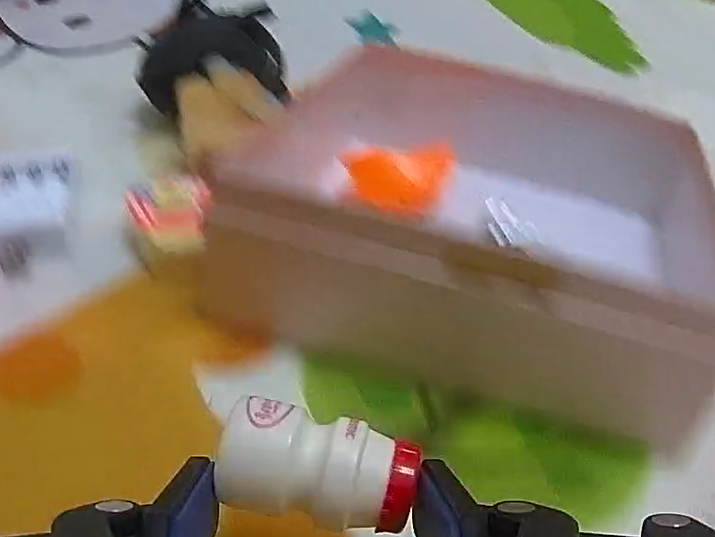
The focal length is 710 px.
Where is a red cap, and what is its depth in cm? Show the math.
Location: (405, 455)
Edges: (390, 531), (410, 443)
Size in pixels = sqrt((410 - 390)^2 + (531 - 443)^2) = 90 px
True size: about 1.7 cm
Depth = focal length * true size / size in pixels = 710 * 1.7 / 90 = 13.4 cm
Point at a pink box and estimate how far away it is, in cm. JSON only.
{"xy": [606, 322], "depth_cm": 21.7}
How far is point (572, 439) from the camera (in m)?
0.24
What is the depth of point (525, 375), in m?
0.24
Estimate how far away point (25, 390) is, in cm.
23.7
